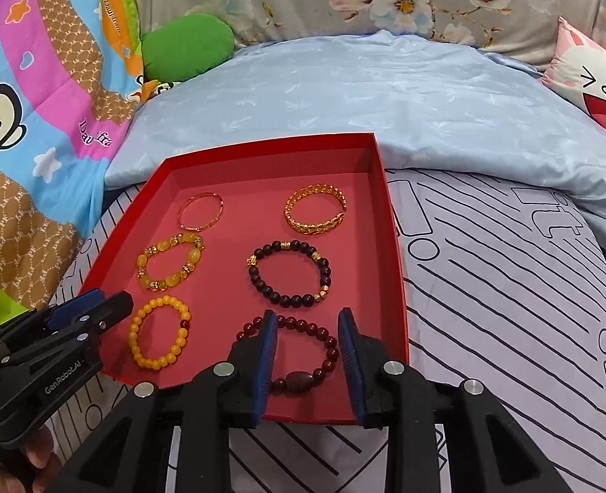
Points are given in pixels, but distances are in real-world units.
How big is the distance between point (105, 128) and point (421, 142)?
56.4cm

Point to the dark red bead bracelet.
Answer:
(331,351)

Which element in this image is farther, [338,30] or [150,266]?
[338,30]

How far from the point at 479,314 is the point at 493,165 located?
17.4 cm

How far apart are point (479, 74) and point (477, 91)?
0.667 ft

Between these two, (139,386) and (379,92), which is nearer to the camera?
(139,386)

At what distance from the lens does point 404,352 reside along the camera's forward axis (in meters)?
0.105

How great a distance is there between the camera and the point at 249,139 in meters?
0.295

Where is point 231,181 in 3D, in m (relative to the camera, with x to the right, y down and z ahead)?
(-0.082, -0.075, 0.296)

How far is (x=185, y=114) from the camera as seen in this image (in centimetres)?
40.7

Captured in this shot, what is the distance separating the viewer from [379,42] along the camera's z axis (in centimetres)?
63.8

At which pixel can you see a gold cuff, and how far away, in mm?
(316, 208), 246 mm

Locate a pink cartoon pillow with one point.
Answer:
(595,83)

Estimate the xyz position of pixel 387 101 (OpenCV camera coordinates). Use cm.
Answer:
(11.7, -20.3, 32.2)

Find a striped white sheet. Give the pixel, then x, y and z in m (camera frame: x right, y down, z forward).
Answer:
(500, 308), at (0.143, 0.044, 0.152)

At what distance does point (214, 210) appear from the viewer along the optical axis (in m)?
0.270

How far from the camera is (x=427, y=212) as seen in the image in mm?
222

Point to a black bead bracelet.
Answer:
[288, 273]

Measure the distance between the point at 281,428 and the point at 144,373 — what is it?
11.2 cm

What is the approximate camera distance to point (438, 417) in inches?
2.46

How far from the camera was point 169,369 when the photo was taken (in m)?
0.162

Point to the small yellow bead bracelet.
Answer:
(141, 351)

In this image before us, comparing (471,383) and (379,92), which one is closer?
(471,383)
